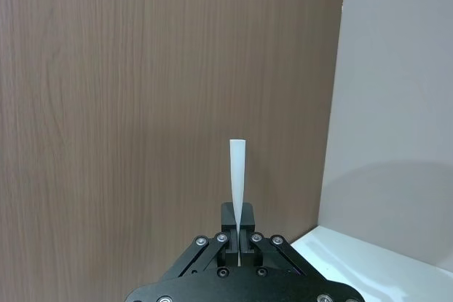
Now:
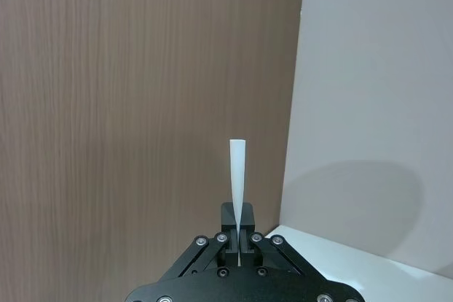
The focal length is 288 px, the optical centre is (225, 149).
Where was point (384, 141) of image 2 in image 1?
[432, 141]
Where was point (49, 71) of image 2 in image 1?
[100, 73]
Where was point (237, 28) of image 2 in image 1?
[274, 28]
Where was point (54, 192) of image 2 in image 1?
[103, 181]
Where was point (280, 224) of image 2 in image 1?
[318, 225]
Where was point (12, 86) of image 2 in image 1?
[70, 87]
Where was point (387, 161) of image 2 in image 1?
[436, 163]
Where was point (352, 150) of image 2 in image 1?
[395, 151]
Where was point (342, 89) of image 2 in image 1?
[386, 86]
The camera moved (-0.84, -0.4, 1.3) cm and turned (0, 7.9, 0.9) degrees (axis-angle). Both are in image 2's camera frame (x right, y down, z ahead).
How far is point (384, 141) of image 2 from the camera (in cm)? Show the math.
In image 1: (432, 141)
Lens distortion: small
Corrected for the turn = (432, 141) rotated by (0, -7.9, -0.9) degrees = (377, 139)
Disparity in x = 377 - 384 = -7 px, too small to triangulate
Estimated depth ≈ 66.4 cm
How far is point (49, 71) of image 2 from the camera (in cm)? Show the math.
In image 1: (100, 73)
Lens distortion: small
Corrected for the turn = (100, 73) rotated by (0, -7.9, -0.9) degrees = (48, 70)
Disparity in x = 48 - 49 = -1 px, too small to triangulate
Estimated depth ≈ 26.7 cm
